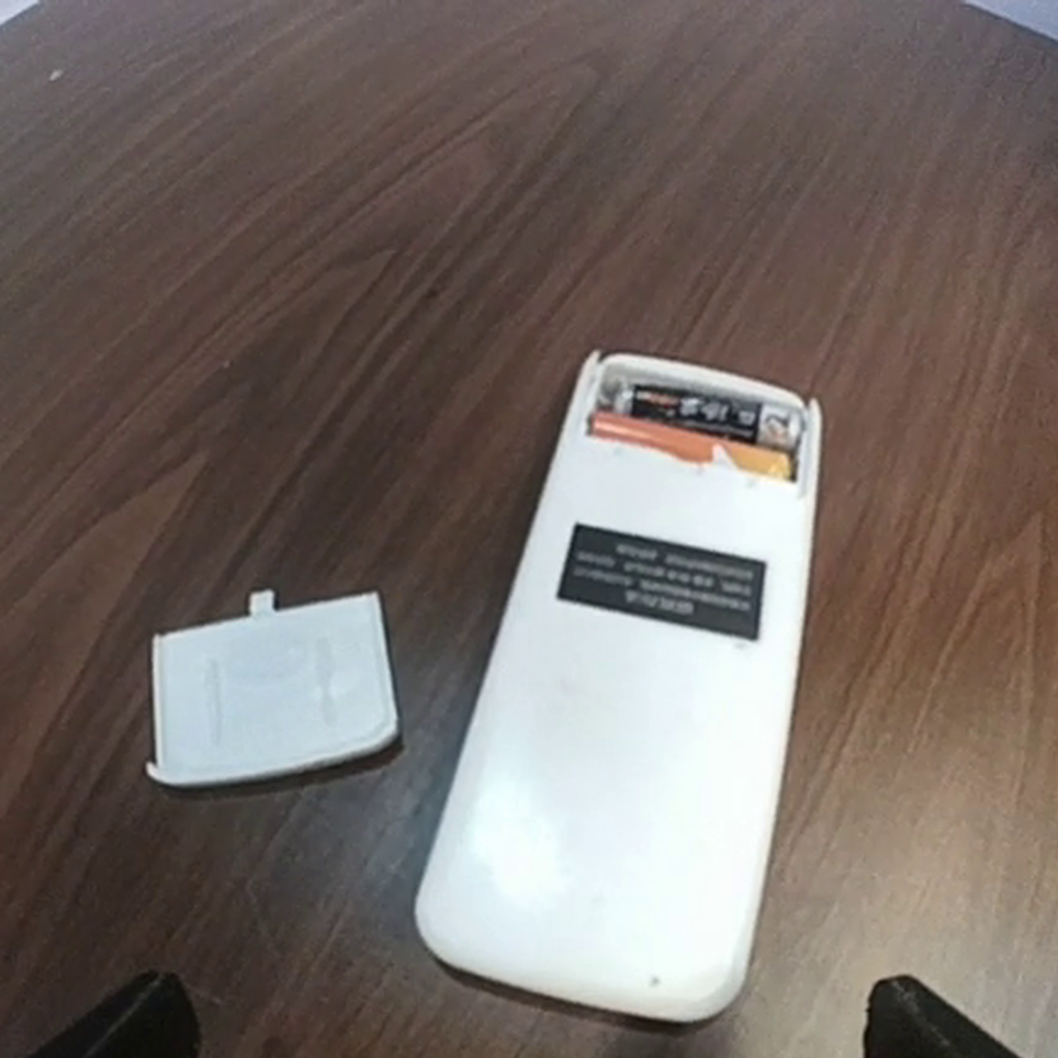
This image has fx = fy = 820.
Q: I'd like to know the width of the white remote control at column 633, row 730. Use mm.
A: About 54 millimetres
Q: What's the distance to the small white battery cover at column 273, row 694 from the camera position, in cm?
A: About 15.4 centimetres
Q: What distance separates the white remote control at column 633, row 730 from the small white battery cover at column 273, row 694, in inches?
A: About 2.7 inches
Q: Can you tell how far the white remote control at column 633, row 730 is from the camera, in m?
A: About 0.135 metres
